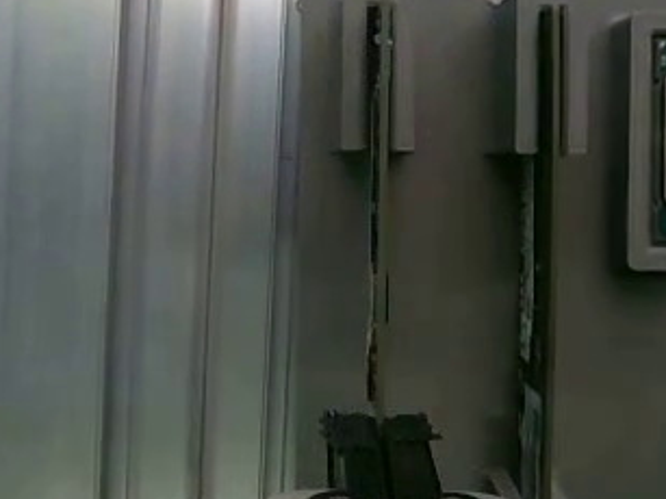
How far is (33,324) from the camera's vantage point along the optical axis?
20.9 centimetres

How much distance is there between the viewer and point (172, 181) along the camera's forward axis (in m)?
0.206

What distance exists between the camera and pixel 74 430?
0.212 meters

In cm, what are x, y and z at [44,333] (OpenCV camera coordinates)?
(-7.0, 2.0, 20.9)

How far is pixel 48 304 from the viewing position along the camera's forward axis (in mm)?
208

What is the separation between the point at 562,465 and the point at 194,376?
3.56 inches

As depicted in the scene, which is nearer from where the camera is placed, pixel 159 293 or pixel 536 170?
pixel 536 170

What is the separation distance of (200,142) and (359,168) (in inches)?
1.54

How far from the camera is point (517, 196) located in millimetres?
199

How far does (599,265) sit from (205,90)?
102 mm

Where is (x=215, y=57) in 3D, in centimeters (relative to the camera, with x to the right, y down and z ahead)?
(-2.8, -4.6, 20.3)

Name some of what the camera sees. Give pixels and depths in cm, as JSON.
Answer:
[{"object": "ram", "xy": [378, 231], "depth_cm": 19.3}]

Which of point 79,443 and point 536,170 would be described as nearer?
point 536,170

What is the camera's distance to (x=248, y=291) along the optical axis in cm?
20.9

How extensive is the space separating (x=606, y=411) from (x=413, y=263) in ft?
0.189

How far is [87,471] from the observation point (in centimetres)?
21.3

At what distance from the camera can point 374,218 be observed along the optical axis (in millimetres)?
195
